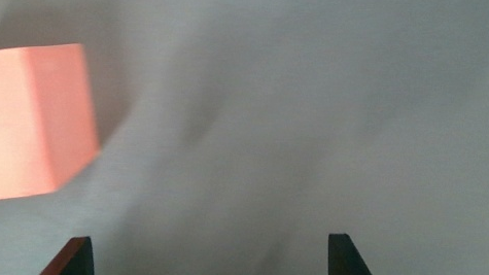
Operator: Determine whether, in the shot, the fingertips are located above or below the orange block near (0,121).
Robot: below
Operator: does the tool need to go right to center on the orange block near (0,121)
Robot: no
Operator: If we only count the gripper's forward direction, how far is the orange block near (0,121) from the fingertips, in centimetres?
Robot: 0.6 cm
